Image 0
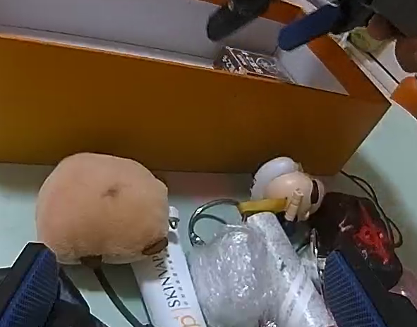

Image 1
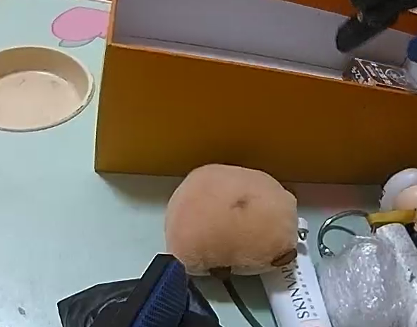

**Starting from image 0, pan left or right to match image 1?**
left

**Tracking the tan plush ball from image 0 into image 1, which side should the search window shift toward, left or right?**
right

